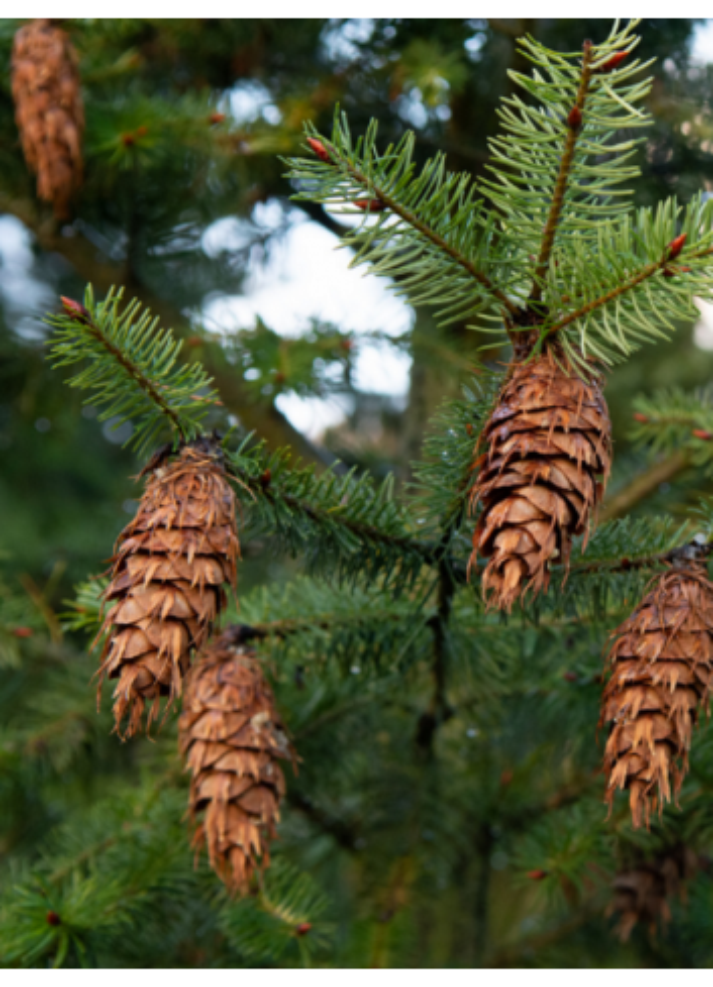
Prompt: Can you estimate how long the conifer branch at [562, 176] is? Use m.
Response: about 0.063 metres

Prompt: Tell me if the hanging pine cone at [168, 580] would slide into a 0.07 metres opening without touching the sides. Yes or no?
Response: yes

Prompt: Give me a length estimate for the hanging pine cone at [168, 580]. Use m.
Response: about 0.077 metres

